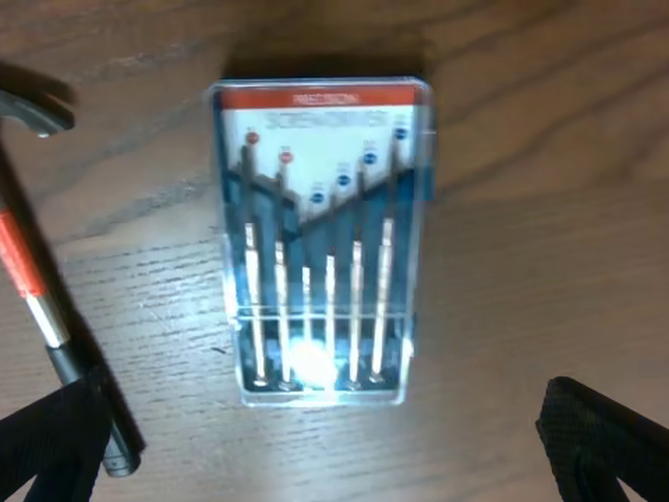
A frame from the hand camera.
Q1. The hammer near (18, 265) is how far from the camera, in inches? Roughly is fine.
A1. Looks like 7 in.

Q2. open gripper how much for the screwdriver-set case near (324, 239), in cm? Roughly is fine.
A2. Around 7 cm across.

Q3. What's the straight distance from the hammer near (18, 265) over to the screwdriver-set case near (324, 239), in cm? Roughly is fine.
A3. Straight line: 11 cm.

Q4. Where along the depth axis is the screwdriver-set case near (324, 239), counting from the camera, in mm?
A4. Close to 169 mm.

